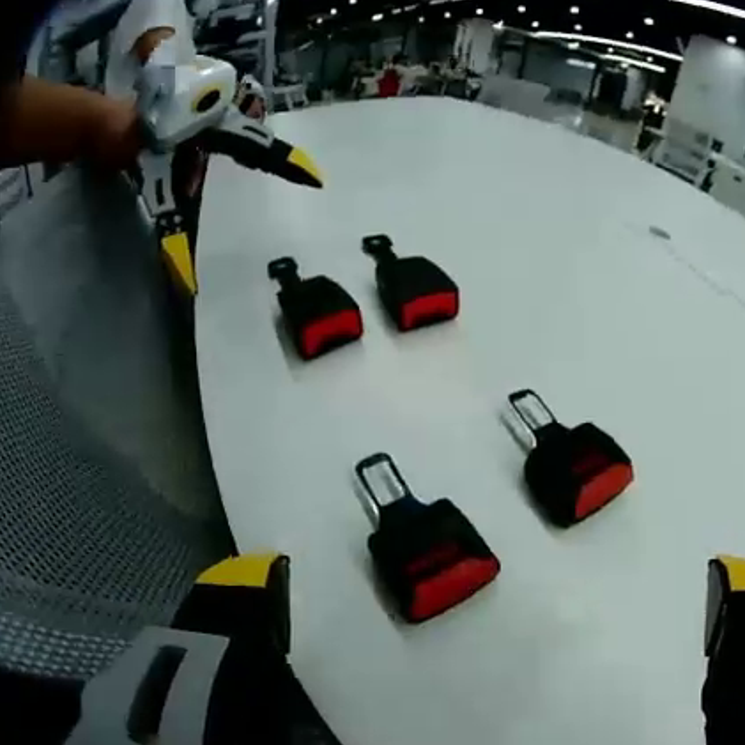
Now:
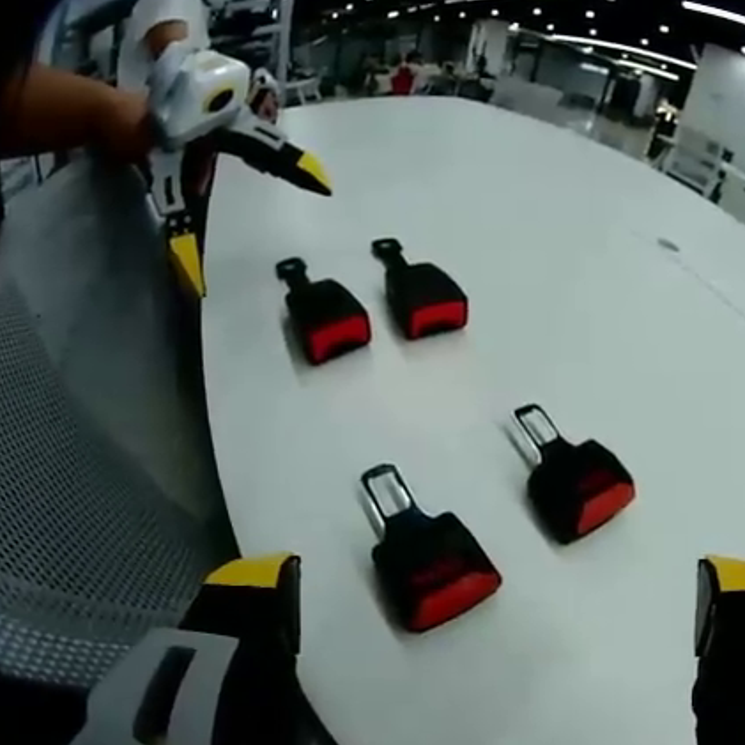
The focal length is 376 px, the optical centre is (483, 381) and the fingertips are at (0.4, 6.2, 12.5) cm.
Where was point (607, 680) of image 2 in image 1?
[612, 664]
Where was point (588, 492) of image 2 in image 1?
[585, 475]
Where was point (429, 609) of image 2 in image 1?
[427, 598]
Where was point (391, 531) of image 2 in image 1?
[386, 520]
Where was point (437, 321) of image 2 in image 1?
[429, 312]
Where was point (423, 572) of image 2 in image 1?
[419, 561]
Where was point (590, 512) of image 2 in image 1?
[587, 495]
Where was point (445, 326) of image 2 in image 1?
[437, 317]
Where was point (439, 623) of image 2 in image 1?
[438, 613]
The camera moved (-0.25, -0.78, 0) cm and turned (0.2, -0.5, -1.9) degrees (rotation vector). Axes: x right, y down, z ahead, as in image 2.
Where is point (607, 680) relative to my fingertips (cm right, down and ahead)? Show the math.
Match in image 1: (612, 664)
Lens distortion: too large to triangulate
Estimated depth ≈ 14.7 cm
Right of the camera ≈ 6.7 cm
Down from the camera ≈ 16.2 cm
Offset = (right, down, depth) − fingertips = (6.7, 16.2, 14.7) − (0.4, 6.2, 12.5) = (6.3, 10.0, 2.2) cm
Would closing now pinch that exact spot? no
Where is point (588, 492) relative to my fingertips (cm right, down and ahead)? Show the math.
Match in image 1: (585, 475)
Lens distortion: too large to triangulate
Estimated depth ≈ 19.2 cm
Right of the camera ≈ 5.7 cm
Down from the camera ≈ 6.1 cm
Offset = (right, down, depth) − fingertips = (5.7, 6.1, 19.2) − (0.4, 6.2, 12.5) = (5.3, -0.1, 6.7) cm
Would closing now pinch that exact spot? no
